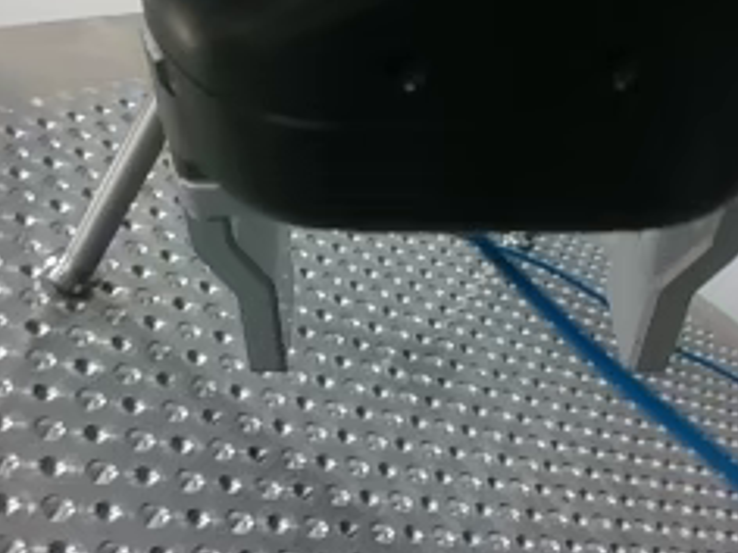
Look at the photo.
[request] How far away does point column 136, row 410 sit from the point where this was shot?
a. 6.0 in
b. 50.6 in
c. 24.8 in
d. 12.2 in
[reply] d
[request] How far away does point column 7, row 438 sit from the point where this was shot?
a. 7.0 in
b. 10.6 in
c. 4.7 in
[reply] b
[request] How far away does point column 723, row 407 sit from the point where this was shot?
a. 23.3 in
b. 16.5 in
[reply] a
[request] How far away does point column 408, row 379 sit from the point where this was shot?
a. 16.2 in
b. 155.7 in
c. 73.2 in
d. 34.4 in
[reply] a
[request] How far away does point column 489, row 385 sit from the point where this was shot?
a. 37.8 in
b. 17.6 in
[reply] b
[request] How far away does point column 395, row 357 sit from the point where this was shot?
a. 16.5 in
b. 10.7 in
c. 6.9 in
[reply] a
